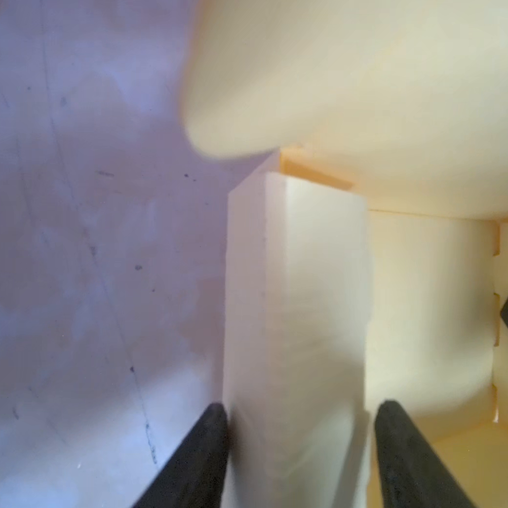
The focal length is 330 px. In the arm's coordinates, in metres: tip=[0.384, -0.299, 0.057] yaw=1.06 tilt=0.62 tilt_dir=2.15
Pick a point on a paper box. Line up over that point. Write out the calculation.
Paper box: at (426, 310)
Where the gripper would land: (301, 425)
Gap right in the picture: about 0.070 m
Gap up in the picture: about 0.023 m
Picture right, in the arm's axes = (cos(yaw), sin(yaw)) = (cos(1.06), sin(1.06)) = (0.489, 0.872)
Picture up, in the arm's axes = (-sin(yaw), cos(yaw)) = (-0.872, 0.489)
Move = gap right * picture right + gap up * picture up = 0.070 * (0.489, 0.872) + 0.023 * (-0.872, 0.489) = (0.014, 0.072) m
Goal = tip + move = (0.384, -0.299) + (0.014, 0.072) = (0.398, -0.227) m
Length of the move = sqrt(0.014^2 + 0.072^2) = 0.073 m
Already lined up (within 0.02 m)? 0.073 >= 0.02, so no
